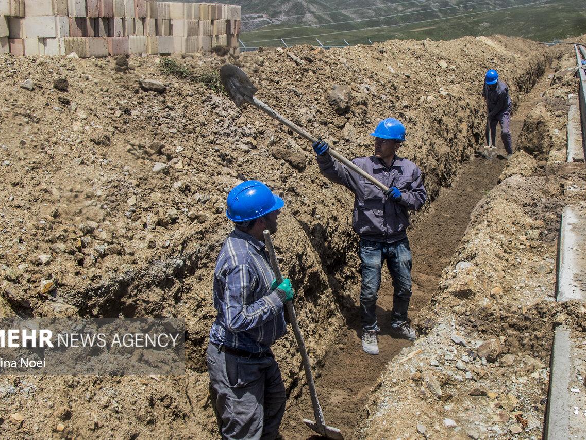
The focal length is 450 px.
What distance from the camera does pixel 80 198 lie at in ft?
12.6

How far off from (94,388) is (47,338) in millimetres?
458

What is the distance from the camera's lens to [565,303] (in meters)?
3.58

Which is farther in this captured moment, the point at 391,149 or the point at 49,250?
the point at 391,149

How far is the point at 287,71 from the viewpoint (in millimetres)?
7355

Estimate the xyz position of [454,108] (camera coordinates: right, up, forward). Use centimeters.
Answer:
(348, 241, 975)

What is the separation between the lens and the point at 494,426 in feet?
9.60

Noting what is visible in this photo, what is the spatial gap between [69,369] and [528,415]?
9.92 ft

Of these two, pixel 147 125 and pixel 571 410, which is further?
pixel 147 125

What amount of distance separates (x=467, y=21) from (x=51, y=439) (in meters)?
28.0

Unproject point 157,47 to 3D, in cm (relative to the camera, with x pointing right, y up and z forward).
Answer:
(-195, 249, 643)

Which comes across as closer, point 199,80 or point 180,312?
point 180,312

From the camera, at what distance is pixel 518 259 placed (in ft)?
15.1

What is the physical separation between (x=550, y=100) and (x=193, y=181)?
32.9 ft

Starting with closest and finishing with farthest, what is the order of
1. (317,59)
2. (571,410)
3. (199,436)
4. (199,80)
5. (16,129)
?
1. (571,410)
2. (199,436)
3. (16,129)
4. (199,80)
5. (317,59)

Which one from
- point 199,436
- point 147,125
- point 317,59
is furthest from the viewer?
point 317,59

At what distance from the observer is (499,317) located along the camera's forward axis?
12.2 ft

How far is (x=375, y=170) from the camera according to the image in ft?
15.3

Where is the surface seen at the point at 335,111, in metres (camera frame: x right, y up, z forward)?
(0.66, 1.71, 7.08)

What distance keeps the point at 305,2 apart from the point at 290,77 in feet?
52.4

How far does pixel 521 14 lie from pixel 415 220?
91.5 feet

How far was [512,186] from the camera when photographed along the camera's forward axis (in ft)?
20.3

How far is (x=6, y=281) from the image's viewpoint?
303cm
